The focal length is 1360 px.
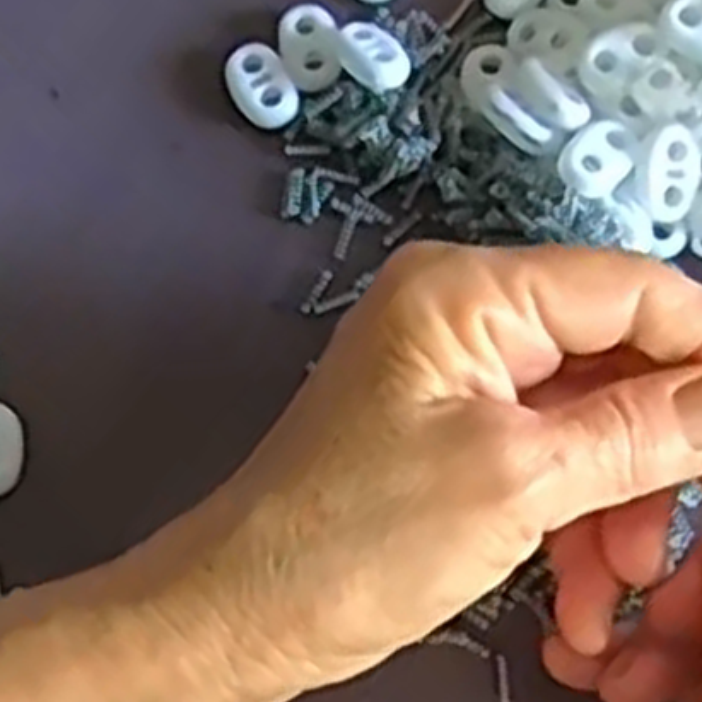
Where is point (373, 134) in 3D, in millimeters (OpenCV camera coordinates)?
(6, -52, 331)

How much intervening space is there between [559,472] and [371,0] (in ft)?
0.541

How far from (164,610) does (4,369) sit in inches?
4.43

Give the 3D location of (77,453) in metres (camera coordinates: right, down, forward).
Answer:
(-0.064, 0.024, 0.319)

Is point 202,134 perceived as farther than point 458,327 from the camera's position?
Yes

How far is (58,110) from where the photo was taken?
0.348 meters

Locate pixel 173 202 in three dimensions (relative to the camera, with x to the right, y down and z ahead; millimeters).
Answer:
(-43, -36, 337)

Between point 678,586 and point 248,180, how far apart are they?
14.8 centimetres

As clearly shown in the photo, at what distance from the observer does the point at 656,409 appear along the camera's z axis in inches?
9.70

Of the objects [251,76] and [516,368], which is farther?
[251,76]

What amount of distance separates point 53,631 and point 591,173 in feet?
0.521

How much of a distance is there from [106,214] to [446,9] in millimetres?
100

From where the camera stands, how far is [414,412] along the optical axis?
230 mm

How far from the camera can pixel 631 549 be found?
0.259 metres

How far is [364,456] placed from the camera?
229mm

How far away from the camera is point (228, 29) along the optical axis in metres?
0.350

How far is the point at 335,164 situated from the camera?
0.336 meters

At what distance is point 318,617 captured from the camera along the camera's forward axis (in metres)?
0.226

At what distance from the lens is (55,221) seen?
336 mm

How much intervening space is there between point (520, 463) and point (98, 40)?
0.187m
